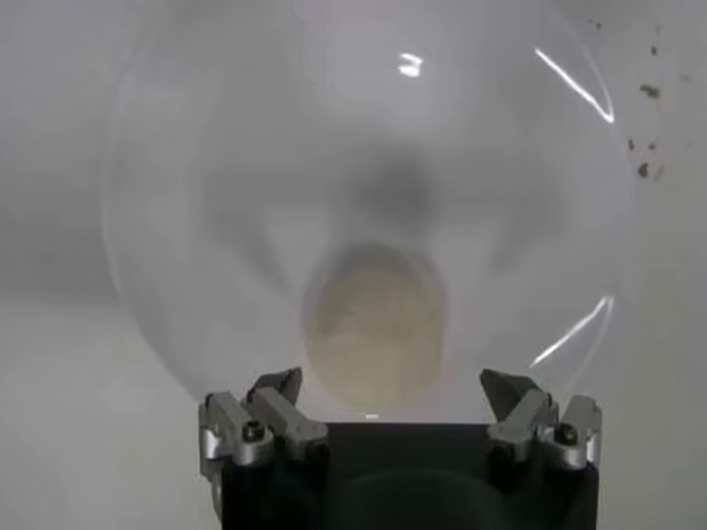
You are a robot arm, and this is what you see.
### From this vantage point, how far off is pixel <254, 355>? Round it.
29 cm

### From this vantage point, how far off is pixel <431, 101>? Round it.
30 cm

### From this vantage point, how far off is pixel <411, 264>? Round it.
30 cm

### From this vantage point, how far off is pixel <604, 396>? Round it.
31 cm

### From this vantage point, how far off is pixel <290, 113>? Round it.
29 cm

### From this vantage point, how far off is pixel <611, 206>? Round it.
31 cm

